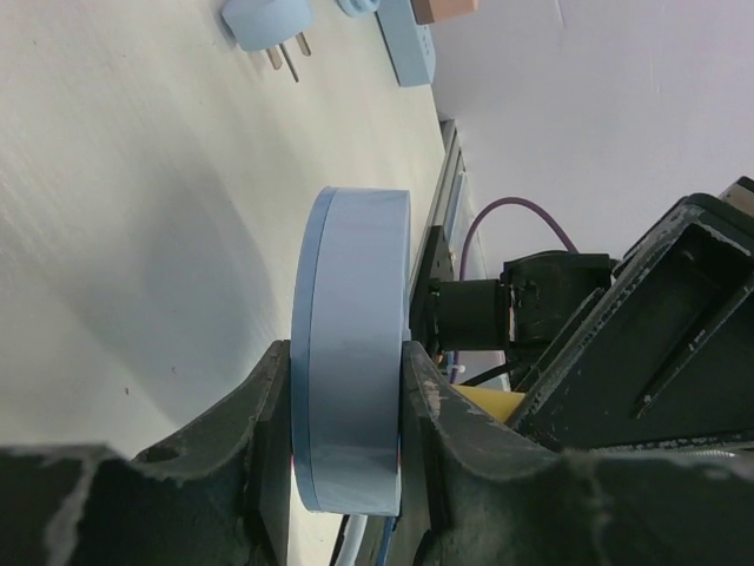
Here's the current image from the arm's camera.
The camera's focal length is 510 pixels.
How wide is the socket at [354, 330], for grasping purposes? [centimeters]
2.7cm
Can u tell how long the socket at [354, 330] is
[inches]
3.6in
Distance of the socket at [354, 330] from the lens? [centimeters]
12.3cm
